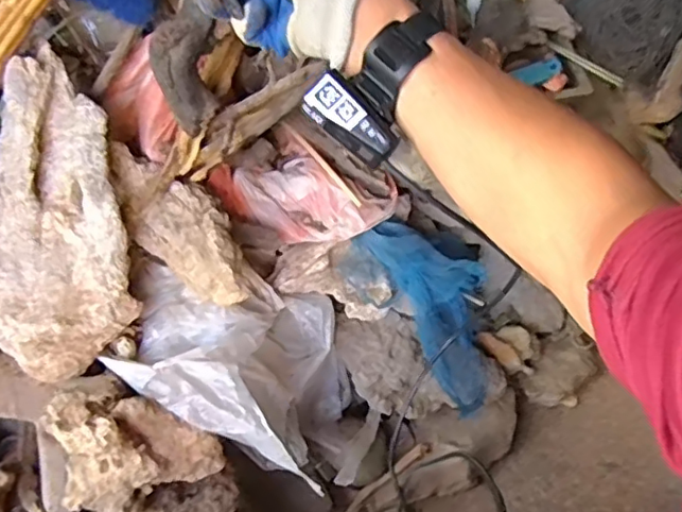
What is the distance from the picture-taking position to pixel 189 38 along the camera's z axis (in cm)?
52.2

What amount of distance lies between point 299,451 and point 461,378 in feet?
0.66

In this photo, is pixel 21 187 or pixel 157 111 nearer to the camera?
pixel 21 187

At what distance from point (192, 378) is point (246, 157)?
22.7 cm

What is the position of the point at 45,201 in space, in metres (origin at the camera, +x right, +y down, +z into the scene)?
(-0.256, -0.047, 0.565)

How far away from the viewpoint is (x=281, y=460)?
1.840ft

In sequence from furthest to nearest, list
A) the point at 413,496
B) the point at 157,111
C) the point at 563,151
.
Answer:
the point at 413,496, the point at 157,111, the point at 563,151

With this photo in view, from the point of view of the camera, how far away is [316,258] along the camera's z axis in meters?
0.65

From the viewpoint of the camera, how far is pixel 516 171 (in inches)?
15.03

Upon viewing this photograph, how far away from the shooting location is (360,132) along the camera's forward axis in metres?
0.43

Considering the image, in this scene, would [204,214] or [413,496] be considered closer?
[204,214]

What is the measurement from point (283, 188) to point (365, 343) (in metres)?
0.19

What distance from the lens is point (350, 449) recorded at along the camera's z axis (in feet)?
2.29

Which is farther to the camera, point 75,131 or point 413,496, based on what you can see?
point 413,496

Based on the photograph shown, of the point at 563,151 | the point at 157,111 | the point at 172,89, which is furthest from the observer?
the point at 157,111

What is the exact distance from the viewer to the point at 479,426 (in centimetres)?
74.6

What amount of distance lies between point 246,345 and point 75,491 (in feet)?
0.60

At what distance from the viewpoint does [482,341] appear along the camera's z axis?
2.615 ft

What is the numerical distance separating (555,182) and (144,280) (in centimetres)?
39.7

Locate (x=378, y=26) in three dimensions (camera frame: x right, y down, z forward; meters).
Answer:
(0.025, -0.154, 0.426)

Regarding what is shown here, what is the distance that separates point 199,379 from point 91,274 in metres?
0.13

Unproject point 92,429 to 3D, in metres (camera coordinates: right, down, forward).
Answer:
(-0.188, 0.131, 0.492)

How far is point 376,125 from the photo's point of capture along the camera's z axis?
1.395 ft
